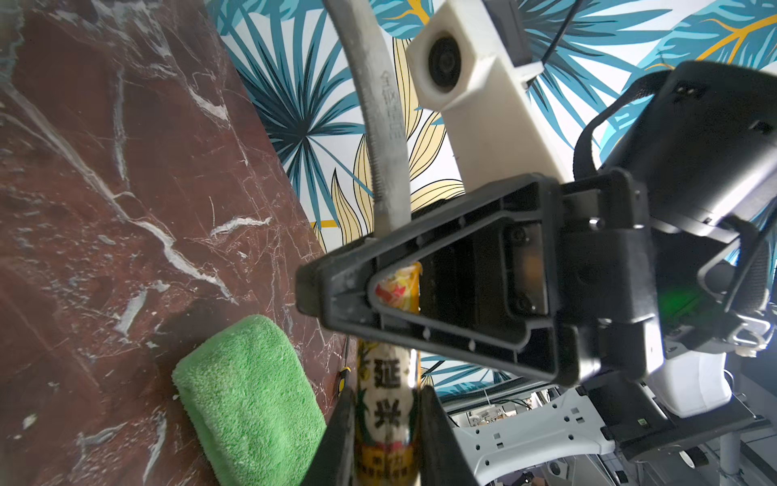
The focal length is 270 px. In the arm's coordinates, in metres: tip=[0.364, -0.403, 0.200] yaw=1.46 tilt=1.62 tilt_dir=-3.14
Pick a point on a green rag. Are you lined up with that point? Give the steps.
Green rag: at (248, 400)
Spot straight below the gripper: (387, 396)
Offset right in the picture ≈ 0.043 m (measured in the arm's xy plane; from this camera angle, the point appears left of the landing spot)
Offset up in the picture ≈ 0.079 m
Picture right, in the arm's axes = (cos(yaw), sin(yaw)) = (cos(1.46), sin(1.46)) = (0.111, 0.994)
Picture up, in the arm's axes = (-sin(yaw), cos(yaw)) = (-0.994, 0.111)
Move = offset right × picture right + offset up × picture up = 0.043 × (0.111, 0.994) + 0.079 × (-0.994, 0.111) = (-0.074, 0.052) m
Target = tip + move = (0.364, -0.403) + (-0.074, 0.052) = (0.290, -0.351) m
Length of the move = √((-0.074)² + 0.052²) = 0.090 m
Lined up (within 0.02 m)? 0.090 ≥ 0.02, so no
